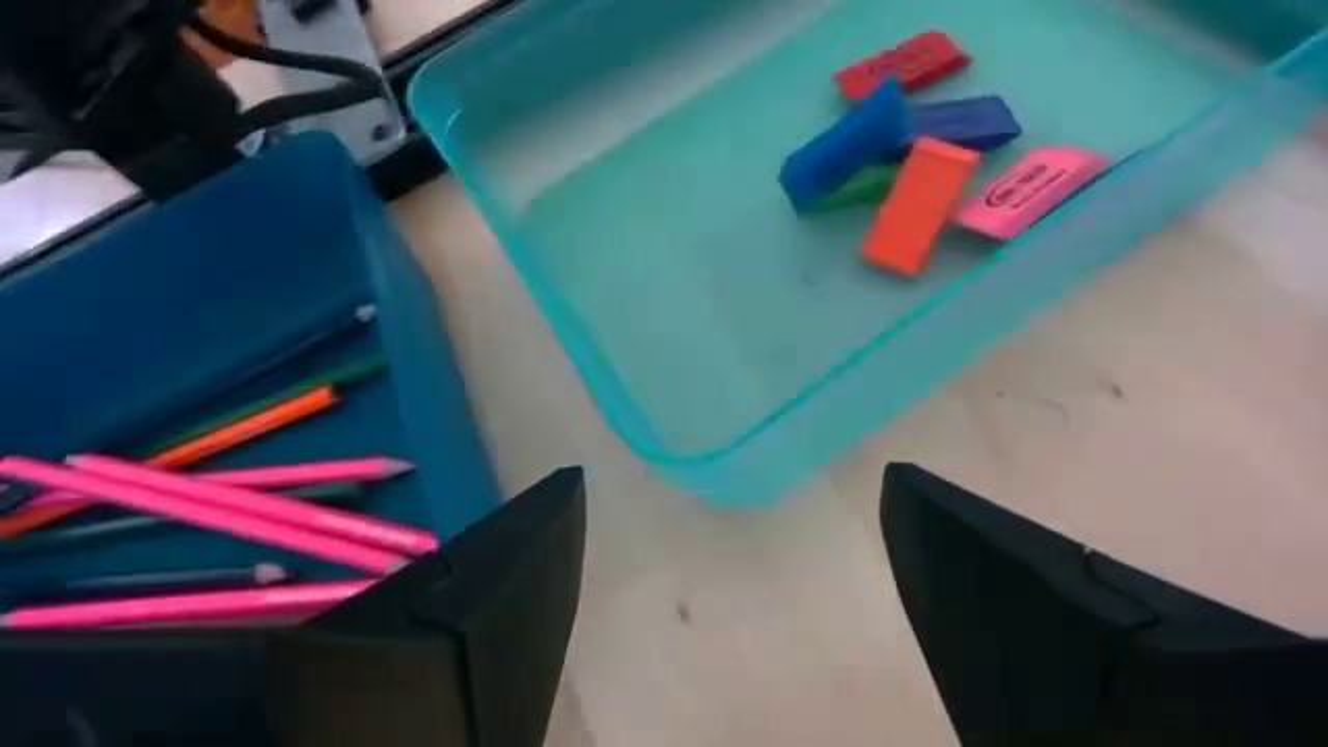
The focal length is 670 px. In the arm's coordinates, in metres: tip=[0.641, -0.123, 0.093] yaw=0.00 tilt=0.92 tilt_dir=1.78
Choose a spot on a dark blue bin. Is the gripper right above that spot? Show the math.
Dark blue bin: pixel (229, 355)
Where the gripper would land: (791, 605)
Error right in the picture ≈ -0.224 m
Error up in the picture ≈ 0.109 m
Picture right, in the arm's axes = (cos(yaw), sin(yaw)) = (cos(0.00), sin(0.00)) = (1.000, 0.000)
Picture up, in the arm's axes = (-sin(yaw), cos(yaw)) = (0.000, 1.000)
Move = error right × picture right + error up × picture up = -0.224 × (1.000, 0.000) + 0.109 × (0.000, 1.000) = (-0.224, 0.109) m
Target = tip + move = (0.641, -0.123) + (-0.224, 0.109) = (0.417, -0.014) m
Length of the move = √((-0.224)² + 0.109²) = 0.249 m
Lined up (within 0.02 m)? 0.249 ≥ 0.02, so no
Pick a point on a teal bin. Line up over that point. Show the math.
Teal bin: pixel (685, 312)
Where the gripper would land: (791, 605)
Error right in the picture ≈ -0.028 m
Error up in the picture ≈ 0.102 m
Picture right, in the arm's axes = (cos(yaw), sin(yaw)) = (cos(0.00), sin(0.00)) = (1.000, 0.000)
Picture up, in the arm's axes = (-sin(yaw), cos(yaw)) = (0.000, 1.000)
Move = error right × picture right + error up × picture up = -0.028 × (1.000, 0.000) + 0.102 × (0.000, 1.000) = (-0.028, 0.102) m
Target = tip + move = (0.641, -0.123) + (-0.028, 0.102) = (0.613, -0.021) m
Length of the move = √((-0.028)² + 0.102²) = 0.106 m
Lined up before the move (within 0.02 m)? 0.106 ≥ 0.02, so no
